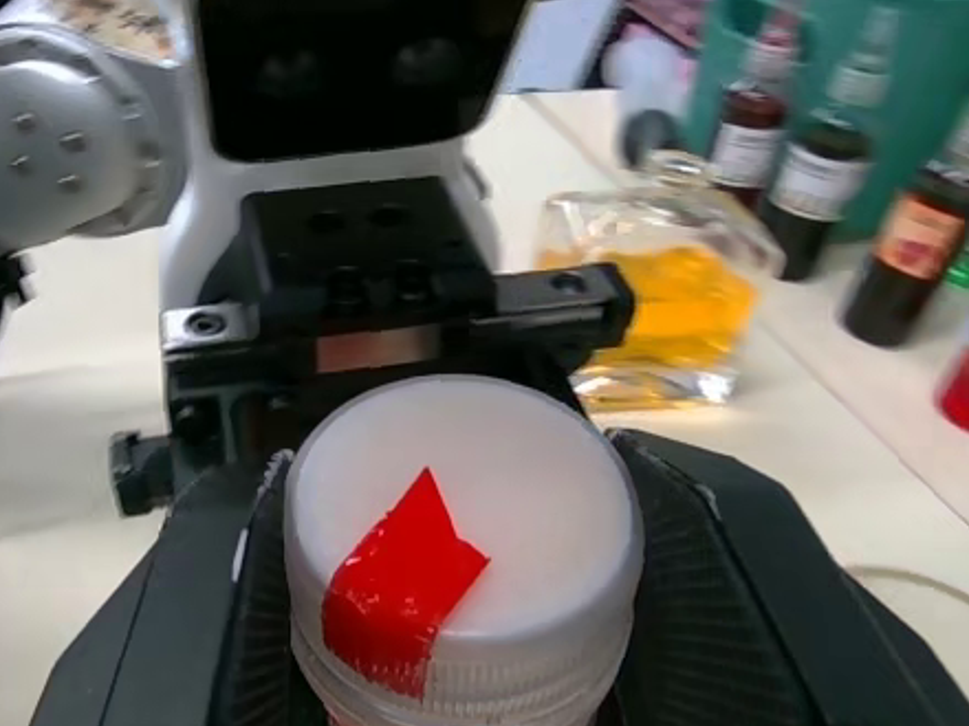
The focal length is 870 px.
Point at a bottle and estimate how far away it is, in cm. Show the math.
Location: (826, 157)
Edges: (804, 125), (869, 162)
Size in pixels = sqrt((869 - 804)**2 + (162 - 125)**2) = 75 px
True size ~ 3.8 cm
Distance from the camera = focal length * true size / size in pixels = 870 * 3.8 / 75 = 44.1 cm
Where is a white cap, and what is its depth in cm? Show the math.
Location: (518, 669)
Edges: (287, 569), (639, 569)
Size in pixels = 639 - 287 = 352 px
True size ~ 3.2 cm
Distance from the camera = focal length * true size / size in pixels = 870 * 3.2 / 352 = 7.9 cm
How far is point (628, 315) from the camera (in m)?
0.138
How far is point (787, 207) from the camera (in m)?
0.475
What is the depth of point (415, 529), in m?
0.080
